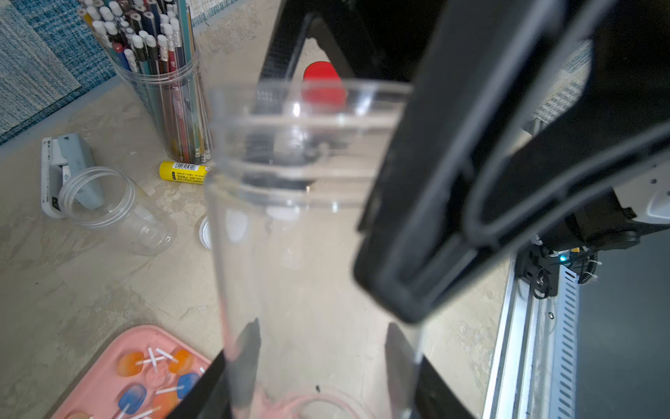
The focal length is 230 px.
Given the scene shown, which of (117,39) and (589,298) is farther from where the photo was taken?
(589,298)

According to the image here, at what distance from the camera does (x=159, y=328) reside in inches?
10.26

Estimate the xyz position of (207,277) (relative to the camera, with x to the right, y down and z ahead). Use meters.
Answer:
(-0.148, 0.088, 0.298)

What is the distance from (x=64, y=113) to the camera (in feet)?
1.148

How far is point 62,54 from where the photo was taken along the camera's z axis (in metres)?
0.337

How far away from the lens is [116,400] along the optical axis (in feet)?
0.774

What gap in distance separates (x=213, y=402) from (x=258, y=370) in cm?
2.3

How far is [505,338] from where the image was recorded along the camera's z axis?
1.138ft

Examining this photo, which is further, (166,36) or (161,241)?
(161,241)

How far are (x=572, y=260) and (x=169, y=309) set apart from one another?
63.0 cm

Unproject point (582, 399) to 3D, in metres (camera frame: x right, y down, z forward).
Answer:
(0.369, 0.262, 0.334)

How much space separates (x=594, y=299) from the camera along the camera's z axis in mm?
399

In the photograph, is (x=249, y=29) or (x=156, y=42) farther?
(x=249, y=29)

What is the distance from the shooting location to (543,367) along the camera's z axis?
0.342 meters

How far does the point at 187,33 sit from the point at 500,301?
1.705 feet

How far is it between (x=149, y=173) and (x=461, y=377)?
50.4cm

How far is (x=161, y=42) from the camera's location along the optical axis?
197 millimetres
